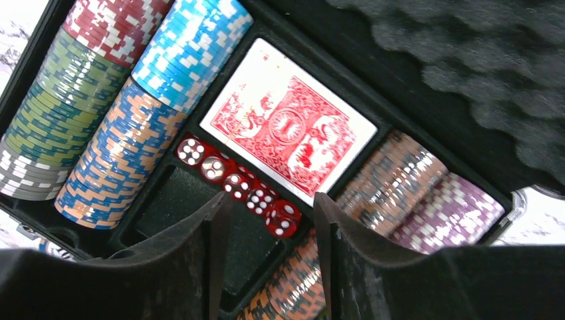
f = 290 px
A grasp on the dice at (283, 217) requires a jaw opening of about 2 cm.
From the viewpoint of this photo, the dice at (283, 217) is 18 cm away.
